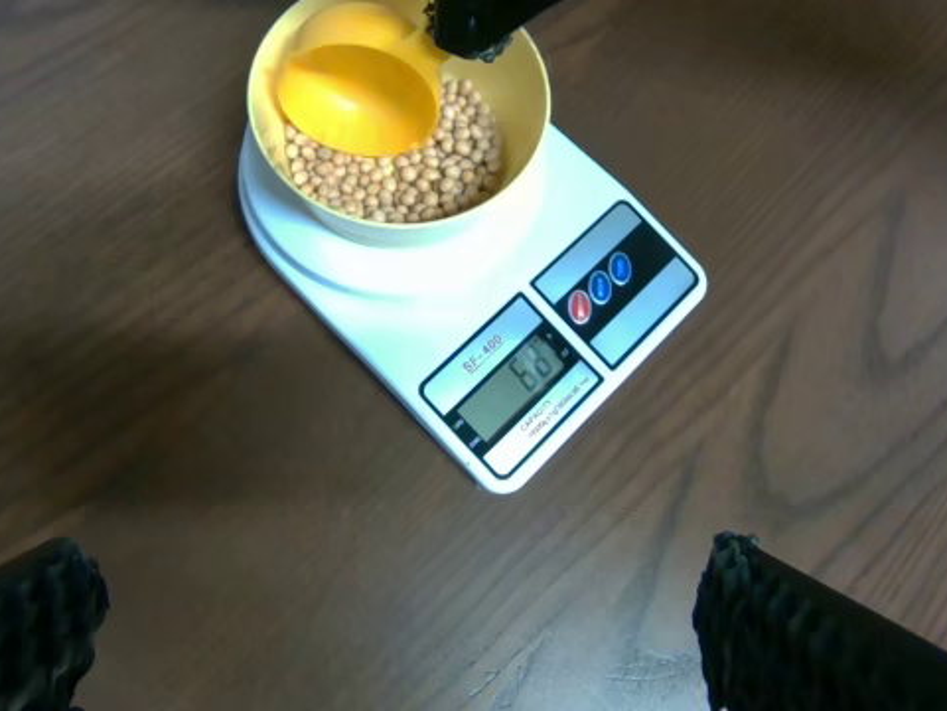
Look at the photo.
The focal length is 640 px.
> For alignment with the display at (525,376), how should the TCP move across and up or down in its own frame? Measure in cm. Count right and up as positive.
[5.4, -6.2]
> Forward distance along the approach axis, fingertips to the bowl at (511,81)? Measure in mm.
227
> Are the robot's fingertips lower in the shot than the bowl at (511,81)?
yes
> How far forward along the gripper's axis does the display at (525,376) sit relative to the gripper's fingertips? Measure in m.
0.182
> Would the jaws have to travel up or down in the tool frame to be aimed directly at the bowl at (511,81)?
up
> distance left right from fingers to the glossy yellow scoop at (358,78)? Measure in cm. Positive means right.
-1.7
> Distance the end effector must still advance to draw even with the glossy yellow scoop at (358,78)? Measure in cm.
19.4
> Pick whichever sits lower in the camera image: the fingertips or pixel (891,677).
pixel (891,677)
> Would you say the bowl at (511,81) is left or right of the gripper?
right
